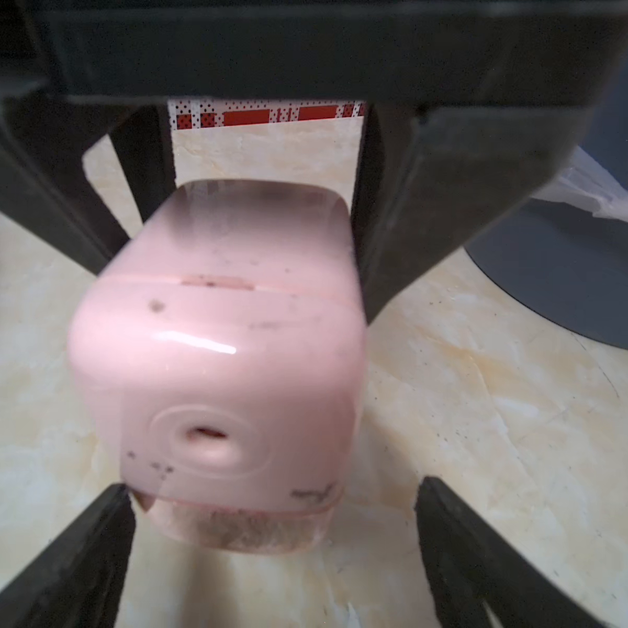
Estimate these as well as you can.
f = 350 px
Input: Give the two-axis move, ignoring depth, that centers the gripper on the sharpener.
[1] left 0 inches, then up 2 inches [2] left 0 inches, then down 2 inches
Output: [1] left 0 inches, then up 2 inches
